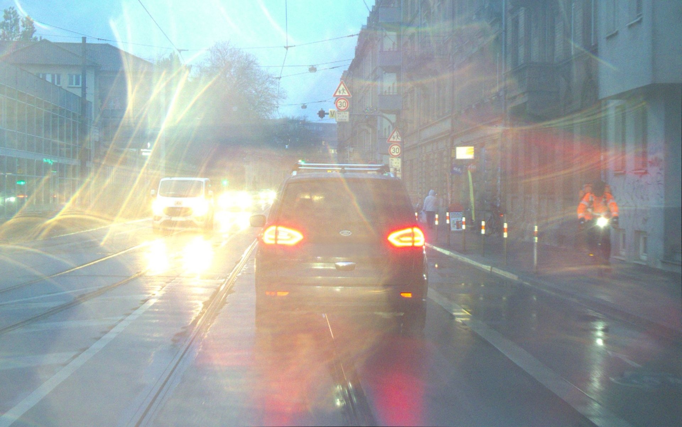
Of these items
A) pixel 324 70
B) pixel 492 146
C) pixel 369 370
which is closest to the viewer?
pixel 369 370

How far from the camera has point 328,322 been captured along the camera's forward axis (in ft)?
38.9

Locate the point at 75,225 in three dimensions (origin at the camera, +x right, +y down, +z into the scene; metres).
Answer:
(-9.32, 0.58, 43.00)

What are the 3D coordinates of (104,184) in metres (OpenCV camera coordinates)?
(-15.35, -1.62, 79.70)

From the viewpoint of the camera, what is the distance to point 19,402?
861 cm

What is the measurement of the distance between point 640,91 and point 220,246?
13.9 metres

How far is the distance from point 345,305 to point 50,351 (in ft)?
9.31

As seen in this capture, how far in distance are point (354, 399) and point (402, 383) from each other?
500 millimetres

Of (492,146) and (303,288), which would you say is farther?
(492,146)

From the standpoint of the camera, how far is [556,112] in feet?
107

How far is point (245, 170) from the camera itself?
470 inches

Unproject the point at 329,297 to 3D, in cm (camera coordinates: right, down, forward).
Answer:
(-9, 85, 1188)

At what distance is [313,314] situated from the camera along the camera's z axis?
1192 cm

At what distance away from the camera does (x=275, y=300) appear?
11.9m

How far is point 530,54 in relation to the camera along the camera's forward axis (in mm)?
37881

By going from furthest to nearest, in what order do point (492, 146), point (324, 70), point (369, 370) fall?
point (324, 70), point (492, 146), point (369, 370)

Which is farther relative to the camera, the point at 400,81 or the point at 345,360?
the point at 400,81

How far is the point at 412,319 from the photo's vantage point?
1191cm

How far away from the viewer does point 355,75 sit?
53.2 m

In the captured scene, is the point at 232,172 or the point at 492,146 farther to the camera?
the point at 492,146

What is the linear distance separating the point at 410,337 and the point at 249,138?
250cm

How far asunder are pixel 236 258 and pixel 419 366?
2059mm

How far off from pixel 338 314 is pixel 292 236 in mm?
875
